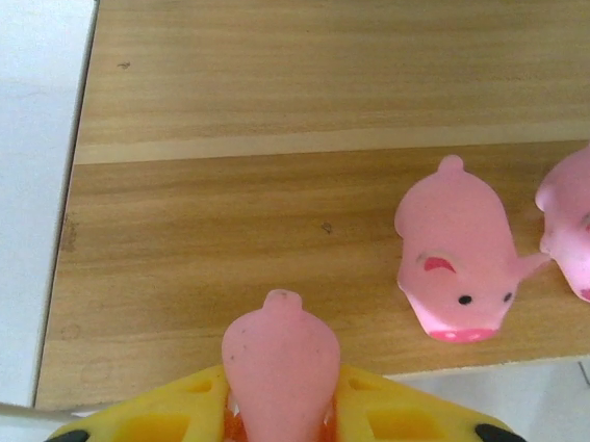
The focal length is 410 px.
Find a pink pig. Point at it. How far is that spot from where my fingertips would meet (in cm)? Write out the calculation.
Where the fingertips would meet: pixel (281, 385), depth ≈ 9.4 cm
Pink pig: pixel (281, 364), depth ≈ 7.6 cm
Ahead = object depth - fingertip depth = 7.6 - 9.4 = -1.8 cm
Right of the fingertips ≈ 0.0 cm
Down from the fingertips ≈ -1.1 cm
Distance = sqrt(ahead^2 + right^2 + down^2) = sqrt((-1.8)^2 + 0.0^2 + (-1.1)^2) = 2.1 cm
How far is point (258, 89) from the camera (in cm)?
16.0
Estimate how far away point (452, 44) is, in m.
0.178
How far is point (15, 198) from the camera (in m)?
0.315
